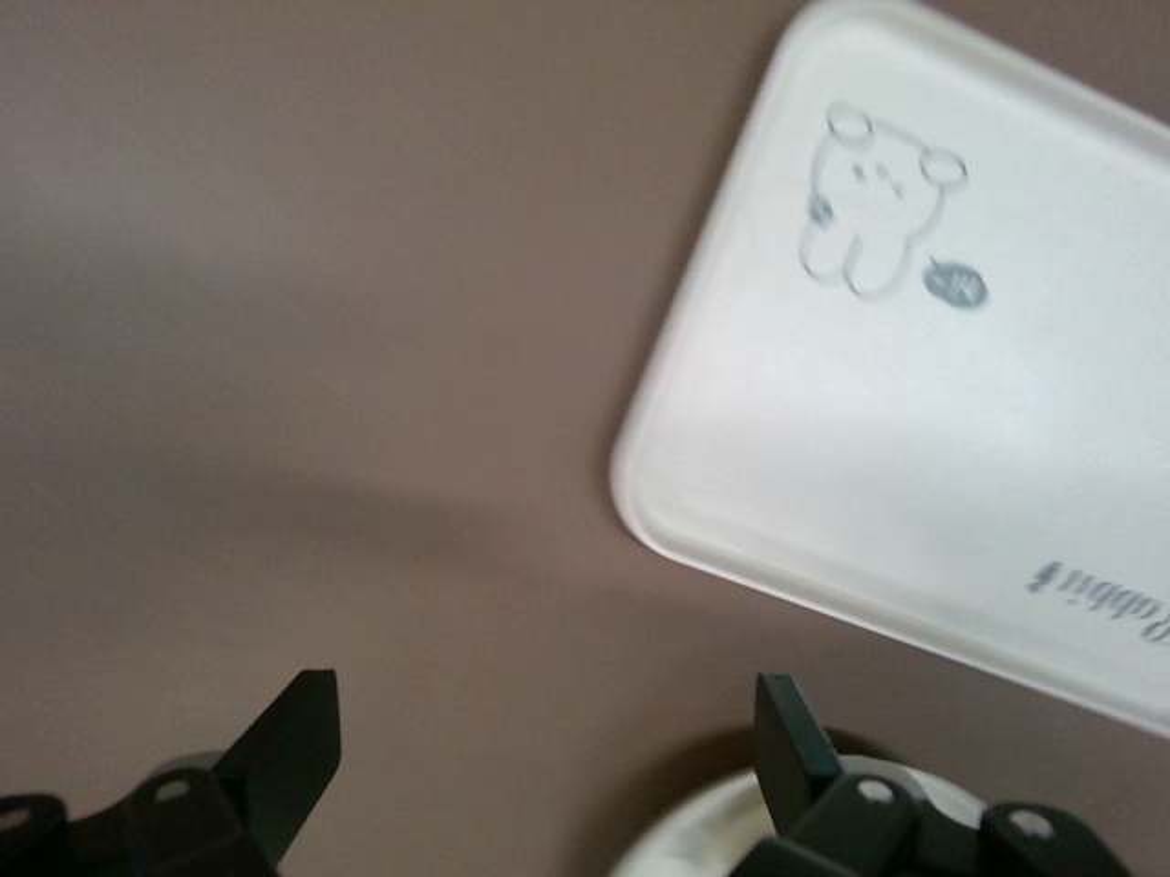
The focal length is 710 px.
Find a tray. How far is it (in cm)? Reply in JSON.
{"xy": [913, 441], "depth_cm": 28.4}
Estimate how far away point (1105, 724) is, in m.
0.316
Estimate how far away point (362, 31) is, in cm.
24.5
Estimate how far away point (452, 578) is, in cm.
27.8
